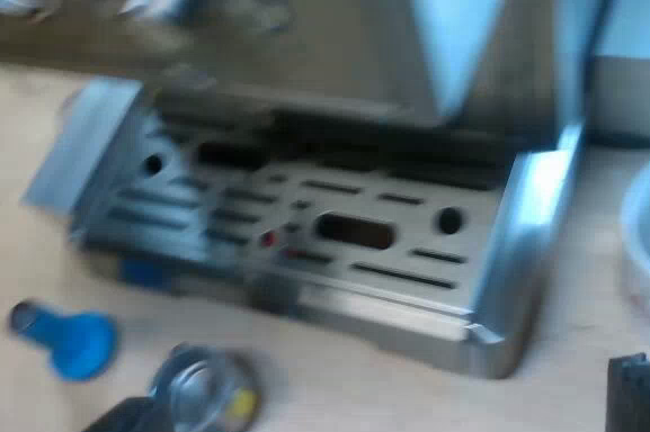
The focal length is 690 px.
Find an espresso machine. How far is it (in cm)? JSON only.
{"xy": [341, 159], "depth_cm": 44.5}
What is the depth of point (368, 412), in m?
0.430
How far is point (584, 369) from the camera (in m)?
0.404
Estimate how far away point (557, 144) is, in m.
0.404
